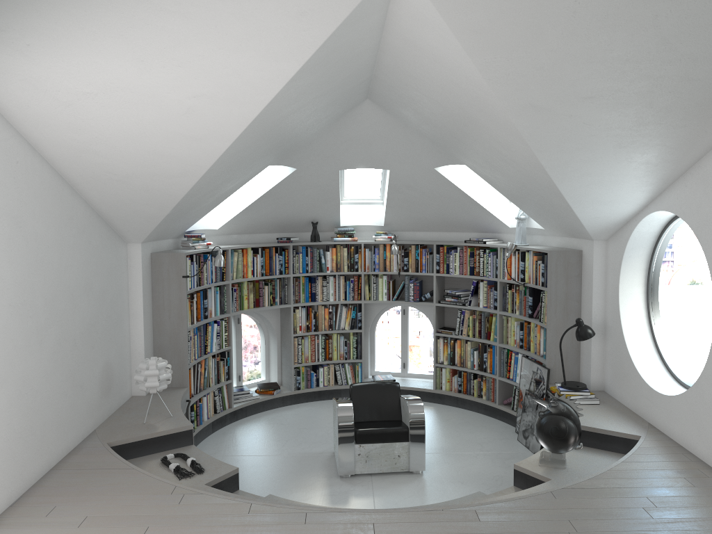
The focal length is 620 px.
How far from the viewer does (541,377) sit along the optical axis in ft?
20.8

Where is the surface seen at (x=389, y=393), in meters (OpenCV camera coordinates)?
(0.34, 1.47, 6.23)

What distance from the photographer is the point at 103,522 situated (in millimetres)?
3566

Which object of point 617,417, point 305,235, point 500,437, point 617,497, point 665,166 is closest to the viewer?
point 617,497

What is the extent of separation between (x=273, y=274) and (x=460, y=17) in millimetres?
5111

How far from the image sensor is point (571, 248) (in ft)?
21.2

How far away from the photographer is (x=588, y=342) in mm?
6085

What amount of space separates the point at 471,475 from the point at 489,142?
3.10 metres

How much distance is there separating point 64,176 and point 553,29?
11.4 ft

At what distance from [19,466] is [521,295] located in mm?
5049

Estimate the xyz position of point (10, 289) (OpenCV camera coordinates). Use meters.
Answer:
(-2.13, 0.25, 3.79)

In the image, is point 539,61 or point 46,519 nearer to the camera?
point 539,61

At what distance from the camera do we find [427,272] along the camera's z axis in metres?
7.79

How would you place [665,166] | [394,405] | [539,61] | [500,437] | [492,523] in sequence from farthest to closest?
[500,437] > [394,405] > [665,166] > [492,523] > [539,61]

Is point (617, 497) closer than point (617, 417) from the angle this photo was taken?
Yes

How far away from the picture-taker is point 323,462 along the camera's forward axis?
6.06 metres

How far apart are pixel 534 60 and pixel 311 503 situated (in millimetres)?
3935

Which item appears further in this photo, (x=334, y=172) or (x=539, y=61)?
(x=334, y=172)

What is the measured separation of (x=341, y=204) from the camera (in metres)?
8.09

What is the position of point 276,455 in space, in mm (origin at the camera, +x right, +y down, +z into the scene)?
(-806, 2091, 6239)

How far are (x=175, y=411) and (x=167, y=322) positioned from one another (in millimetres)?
1024

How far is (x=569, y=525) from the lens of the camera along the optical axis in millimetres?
3506

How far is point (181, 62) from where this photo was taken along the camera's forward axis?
3.27 metres
